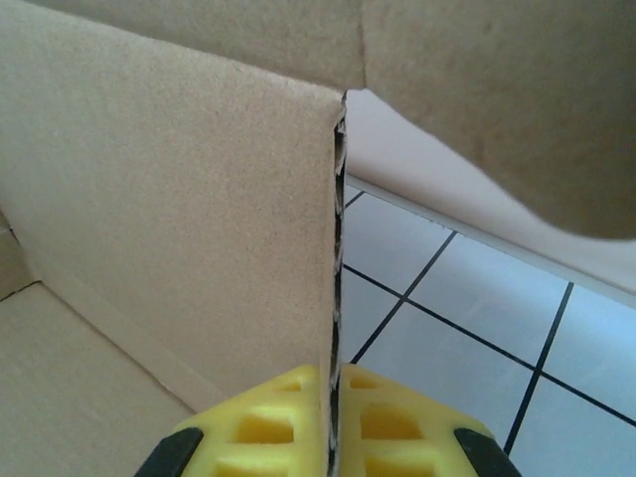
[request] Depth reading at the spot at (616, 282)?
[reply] 317 millimetres
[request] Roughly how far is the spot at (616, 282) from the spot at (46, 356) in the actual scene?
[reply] 431 millimetres
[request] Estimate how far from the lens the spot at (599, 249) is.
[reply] 321 millimetres
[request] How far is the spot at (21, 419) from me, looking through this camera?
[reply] 229 millimetres
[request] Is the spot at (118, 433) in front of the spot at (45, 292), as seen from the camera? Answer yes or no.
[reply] yes
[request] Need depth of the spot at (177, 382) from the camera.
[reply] 221 millimetres
